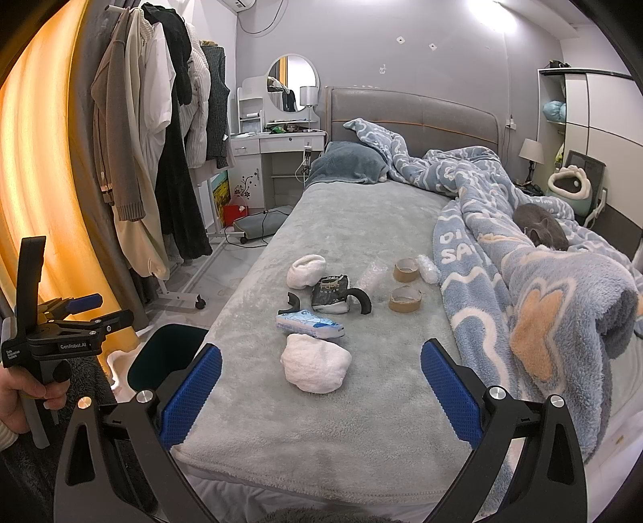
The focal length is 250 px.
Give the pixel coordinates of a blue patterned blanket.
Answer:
(543, 290)

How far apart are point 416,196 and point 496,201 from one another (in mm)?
358

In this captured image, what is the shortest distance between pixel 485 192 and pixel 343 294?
2.213ft

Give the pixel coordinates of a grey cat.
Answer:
(541, 229)

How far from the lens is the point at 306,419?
8.36 inches

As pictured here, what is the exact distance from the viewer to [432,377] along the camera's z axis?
98 mm

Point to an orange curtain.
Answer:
(36, 181)

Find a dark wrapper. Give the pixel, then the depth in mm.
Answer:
[332,298], 362 mm

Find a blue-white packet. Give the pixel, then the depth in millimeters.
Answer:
[310,324], 274 millimeters

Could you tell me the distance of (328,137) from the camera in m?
1.648

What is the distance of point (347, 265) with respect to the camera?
0.472 metres

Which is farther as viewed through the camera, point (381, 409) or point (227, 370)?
point (227, 370)

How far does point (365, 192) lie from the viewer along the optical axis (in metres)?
0.927

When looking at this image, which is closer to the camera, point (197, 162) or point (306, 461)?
point (306, 461)

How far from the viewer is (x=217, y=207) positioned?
5.458ft

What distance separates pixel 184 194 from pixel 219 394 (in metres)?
0.722

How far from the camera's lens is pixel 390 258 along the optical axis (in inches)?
19.38

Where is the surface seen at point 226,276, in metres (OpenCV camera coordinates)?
(-0.498, 0.027, 1.233)

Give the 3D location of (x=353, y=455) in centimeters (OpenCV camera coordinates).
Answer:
(3.0, 16.9, 18.0)

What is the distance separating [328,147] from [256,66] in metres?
1.094

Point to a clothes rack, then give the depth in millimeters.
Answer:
[161,161], 661 millimeters

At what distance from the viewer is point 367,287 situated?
0.358 meters

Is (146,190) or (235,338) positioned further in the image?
(146,190)
